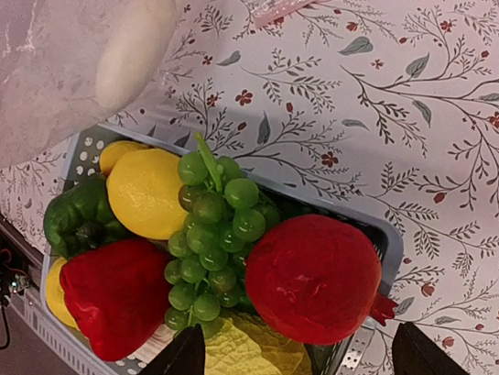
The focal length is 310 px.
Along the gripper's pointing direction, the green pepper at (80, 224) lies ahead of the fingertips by 101 mm.
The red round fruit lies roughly 51 mm from the fingertips.
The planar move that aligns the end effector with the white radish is 132 mm left and 95 mm up.
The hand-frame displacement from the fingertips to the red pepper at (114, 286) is 118 mm left, 48 mm down and 65 mm forward.
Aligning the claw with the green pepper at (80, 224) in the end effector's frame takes 161 mm left and 25 mm down.
